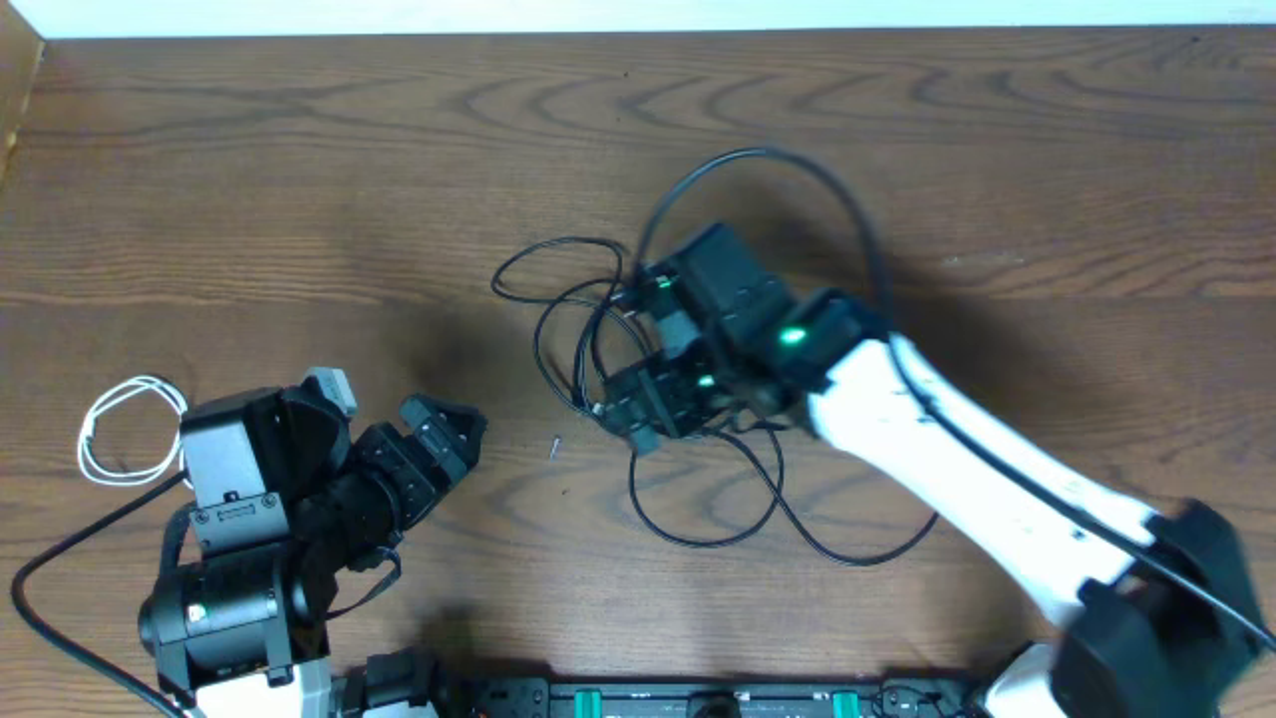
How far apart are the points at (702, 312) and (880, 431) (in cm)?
16.0
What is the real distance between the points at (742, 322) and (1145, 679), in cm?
29.4
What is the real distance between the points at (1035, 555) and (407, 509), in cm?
38.8
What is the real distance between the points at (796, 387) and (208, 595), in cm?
33.2
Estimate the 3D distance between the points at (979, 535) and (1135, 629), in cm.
9.5
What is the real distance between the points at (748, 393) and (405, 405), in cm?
23.6
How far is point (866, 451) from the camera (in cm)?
53.1
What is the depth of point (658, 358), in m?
0.692
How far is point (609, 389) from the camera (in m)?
0.698
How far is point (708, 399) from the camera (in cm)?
67.8
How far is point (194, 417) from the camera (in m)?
0.499
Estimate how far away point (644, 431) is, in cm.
70.5
